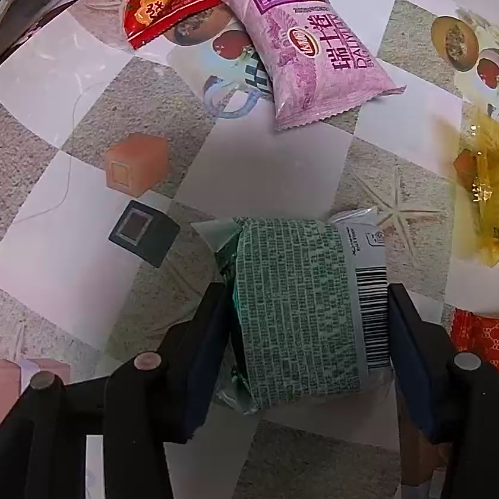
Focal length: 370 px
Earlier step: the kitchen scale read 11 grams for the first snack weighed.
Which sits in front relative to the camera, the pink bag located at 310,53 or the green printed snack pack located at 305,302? The green printed snack pack
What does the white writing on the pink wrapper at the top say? The writing is dark purple, not white; it includes Chinese characters
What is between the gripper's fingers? A green printed packet with a barcode
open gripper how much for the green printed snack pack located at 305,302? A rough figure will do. Approximately 5cm
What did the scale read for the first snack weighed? 11 grams
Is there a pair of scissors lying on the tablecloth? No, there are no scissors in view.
